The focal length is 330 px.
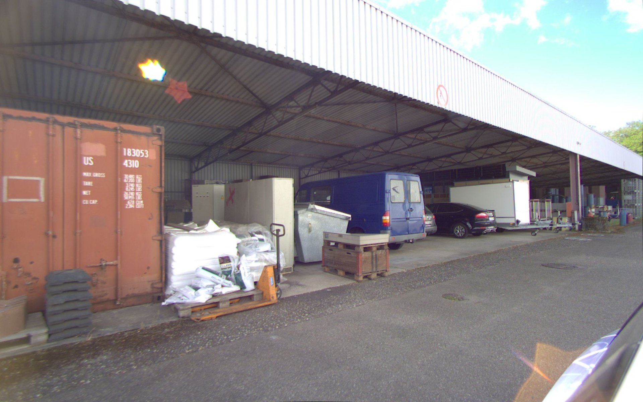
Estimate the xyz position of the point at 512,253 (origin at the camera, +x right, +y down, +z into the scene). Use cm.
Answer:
(552, 153, 940)

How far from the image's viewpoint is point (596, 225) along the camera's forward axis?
16.3 metres

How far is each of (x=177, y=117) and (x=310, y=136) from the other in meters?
6.46

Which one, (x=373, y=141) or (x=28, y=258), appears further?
(x=373, y=141)

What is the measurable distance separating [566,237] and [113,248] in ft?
51.5

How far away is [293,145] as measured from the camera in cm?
1834

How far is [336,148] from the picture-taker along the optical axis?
19.5 metres

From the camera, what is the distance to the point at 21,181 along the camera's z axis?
4.10m

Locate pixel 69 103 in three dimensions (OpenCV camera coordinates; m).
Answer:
(-7.95, -2.89, 10.67)

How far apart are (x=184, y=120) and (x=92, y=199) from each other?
359 inches

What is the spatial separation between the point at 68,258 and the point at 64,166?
117cm

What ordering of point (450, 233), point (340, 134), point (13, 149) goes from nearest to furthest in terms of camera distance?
point (13, 149) < point (450, 233) < point (340, 134)

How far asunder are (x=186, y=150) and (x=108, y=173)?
13591 millimetres

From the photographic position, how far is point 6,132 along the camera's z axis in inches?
158

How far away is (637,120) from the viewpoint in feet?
224

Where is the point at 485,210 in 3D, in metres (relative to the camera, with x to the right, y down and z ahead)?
(6.74, 0.52, 13.35)

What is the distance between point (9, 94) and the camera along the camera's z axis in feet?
32.2

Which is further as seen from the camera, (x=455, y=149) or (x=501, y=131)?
(x=455, y=149)

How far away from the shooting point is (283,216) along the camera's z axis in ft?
23.0

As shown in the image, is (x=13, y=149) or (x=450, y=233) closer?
(x=13, y=149)

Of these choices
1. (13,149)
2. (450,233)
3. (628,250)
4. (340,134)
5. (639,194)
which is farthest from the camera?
(639,194)

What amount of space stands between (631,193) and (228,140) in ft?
113

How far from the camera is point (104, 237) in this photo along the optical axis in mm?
4625
